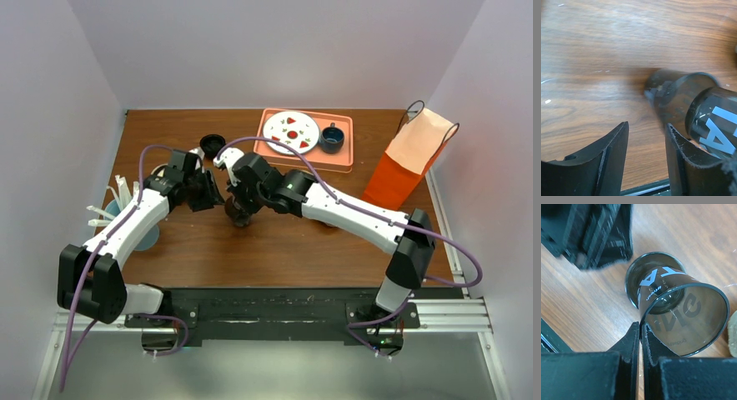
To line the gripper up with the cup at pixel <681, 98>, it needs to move 3.6 cm to the right.
